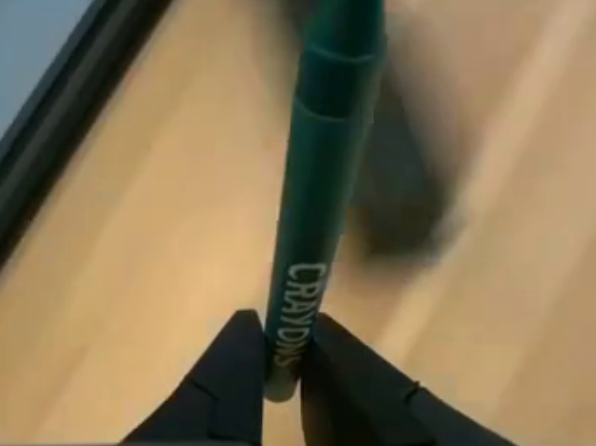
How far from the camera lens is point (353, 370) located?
0.08 m

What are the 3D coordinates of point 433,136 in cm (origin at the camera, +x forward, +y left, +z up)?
(22.4, -5.1, 3.3)

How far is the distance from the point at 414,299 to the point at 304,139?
14.9cm

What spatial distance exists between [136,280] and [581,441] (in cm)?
16.3

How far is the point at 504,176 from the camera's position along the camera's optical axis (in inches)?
8.50

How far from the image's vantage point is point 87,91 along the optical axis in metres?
0.23

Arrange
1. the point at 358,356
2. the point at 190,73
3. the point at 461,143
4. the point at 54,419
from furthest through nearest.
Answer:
the point at 190,73 > the point at 461,143 > the point at 54,419 > the point at 358,356

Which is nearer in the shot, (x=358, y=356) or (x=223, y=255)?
(x=358, y=356)

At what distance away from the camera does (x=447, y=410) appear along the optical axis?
0.07 m

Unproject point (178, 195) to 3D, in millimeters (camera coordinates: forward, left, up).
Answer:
(224, 49, 11)

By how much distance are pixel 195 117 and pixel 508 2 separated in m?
0.14

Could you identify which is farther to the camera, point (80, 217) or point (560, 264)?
point (80, 217)

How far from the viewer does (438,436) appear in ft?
0.21

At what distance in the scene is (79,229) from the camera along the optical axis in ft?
0.73

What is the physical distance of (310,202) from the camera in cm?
7.1

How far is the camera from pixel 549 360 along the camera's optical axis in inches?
7.62

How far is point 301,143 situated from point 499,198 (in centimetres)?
16.4

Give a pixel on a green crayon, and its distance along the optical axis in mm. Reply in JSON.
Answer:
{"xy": [325, 136], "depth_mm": 64}
